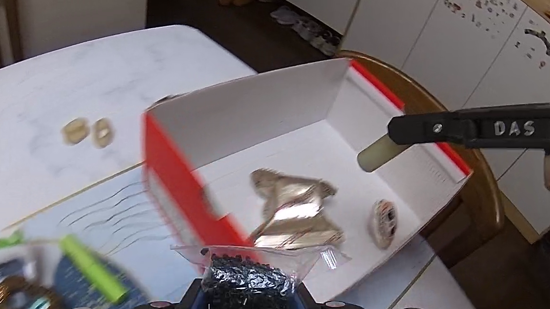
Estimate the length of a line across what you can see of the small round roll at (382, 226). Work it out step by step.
Physical size ≈ 5.2 cm
Edge pixels: (377, 246), (389, 201)
Size in the image = √((389 - 377)² + (246 - 201)²) = 47 px
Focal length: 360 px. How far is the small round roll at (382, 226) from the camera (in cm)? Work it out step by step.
Depth = focal length · physical size / size in the image = 360 · 5.2 / 47 = 39.8 cm
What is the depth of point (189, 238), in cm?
31.8
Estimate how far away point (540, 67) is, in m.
1.160
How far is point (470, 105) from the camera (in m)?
1.550
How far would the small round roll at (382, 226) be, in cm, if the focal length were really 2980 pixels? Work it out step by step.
Depth = focal length · physical size / size in the image = 2980 · 5.2 / 47 = 329.7 cm
